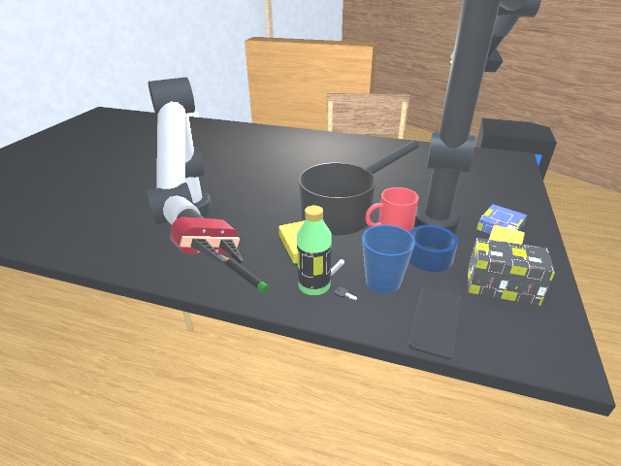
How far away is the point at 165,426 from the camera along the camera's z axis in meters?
1.510

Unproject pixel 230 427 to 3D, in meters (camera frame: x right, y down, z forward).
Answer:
(-0.298, 0.724, 1.505)

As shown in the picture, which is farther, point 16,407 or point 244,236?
point 16,407

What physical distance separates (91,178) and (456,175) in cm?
95.2

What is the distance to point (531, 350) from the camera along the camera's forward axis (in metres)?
0.627

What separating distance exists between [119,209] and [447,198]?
763mm

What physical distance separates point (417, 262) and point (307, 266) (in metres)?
0.232

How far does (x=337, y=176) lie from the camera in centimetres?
98.5

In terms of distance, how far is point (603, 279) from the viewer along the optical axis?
2.161 metres

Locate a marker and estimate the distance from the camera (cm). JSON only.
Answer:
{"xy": [245, 274], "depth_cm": 57.6}

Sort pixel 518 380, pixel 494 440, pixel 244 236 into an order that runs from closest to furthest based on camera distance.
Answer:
1. pixel 518 380
2. pixel 244 236
3. pixel 494 440

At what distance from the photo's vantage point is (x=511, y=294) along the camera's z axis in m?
0.709

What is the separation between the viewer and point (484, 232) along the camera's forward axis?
0.890 m

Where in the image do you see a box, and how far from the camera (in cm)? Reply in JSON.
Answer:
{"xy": [501, 219], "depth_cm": 87.9}

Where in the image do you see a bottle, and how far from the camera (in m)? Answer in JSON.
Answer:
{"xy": [313, 252], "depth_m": 0.677}

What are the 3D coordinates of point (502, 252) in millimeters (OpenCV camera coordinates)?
(334, 35, 704)

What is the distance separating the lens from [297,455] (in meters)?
1.419

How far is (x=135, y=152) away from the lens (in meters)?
1.260

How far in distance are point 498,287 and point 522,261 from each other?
62mm

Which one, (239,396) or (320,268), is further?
(239,396)
